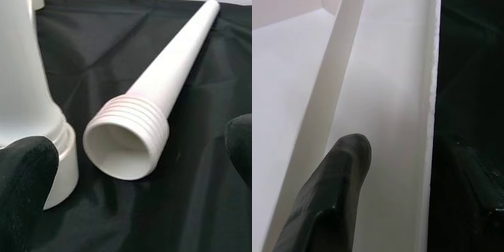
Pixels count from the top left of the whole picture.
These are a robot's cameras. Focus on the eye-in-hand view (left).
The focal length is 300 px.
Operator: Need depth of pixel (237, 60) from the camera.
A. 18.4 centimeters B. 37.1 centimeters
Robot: B.
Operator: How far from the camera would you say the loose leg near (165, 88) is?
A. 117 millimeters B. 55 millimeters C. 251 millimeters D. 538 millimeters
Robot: C.
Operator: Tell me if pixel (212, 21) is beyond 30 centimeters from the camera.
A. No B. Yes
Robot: B.
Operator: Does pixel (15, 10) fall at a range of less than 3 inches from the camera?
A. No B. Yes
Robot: A.
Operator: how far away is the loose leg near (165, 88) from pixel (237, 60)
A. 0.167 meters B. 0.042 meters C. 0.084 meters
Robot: A.
